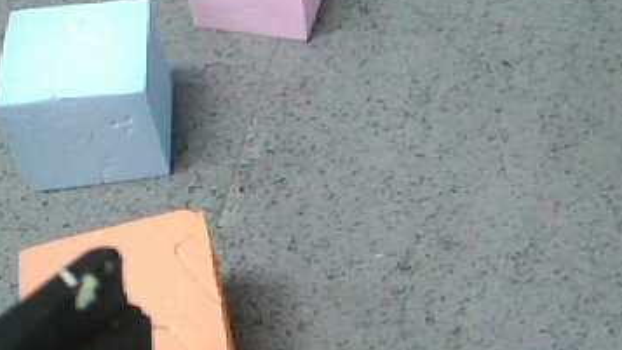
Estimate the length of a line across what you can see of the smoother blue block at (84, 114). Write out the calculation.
Actual size ≈ 8.3 cm
Edges: (72, 4), (92, 185)
Size in pixels = √((92 - 72)² + (185 - 4)²) = 182 px
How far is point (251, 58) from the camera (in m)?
0.451
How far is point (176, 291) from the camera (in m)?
0.291
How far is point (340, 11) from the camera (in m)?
0.478
